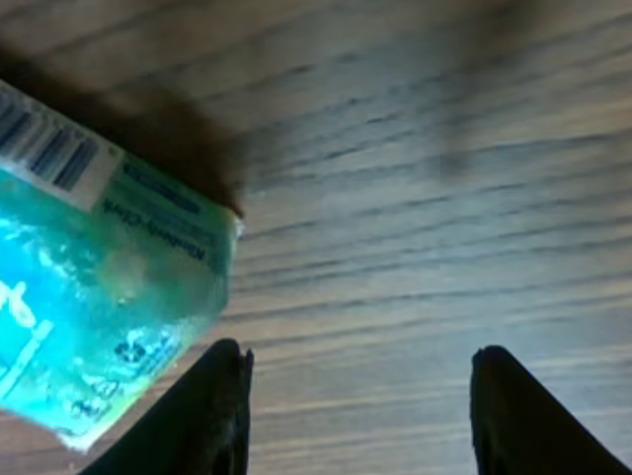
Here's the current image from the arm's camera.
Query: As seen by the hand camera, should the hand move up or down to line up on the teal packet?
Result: up
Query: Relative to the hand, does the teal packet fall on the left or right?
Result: left
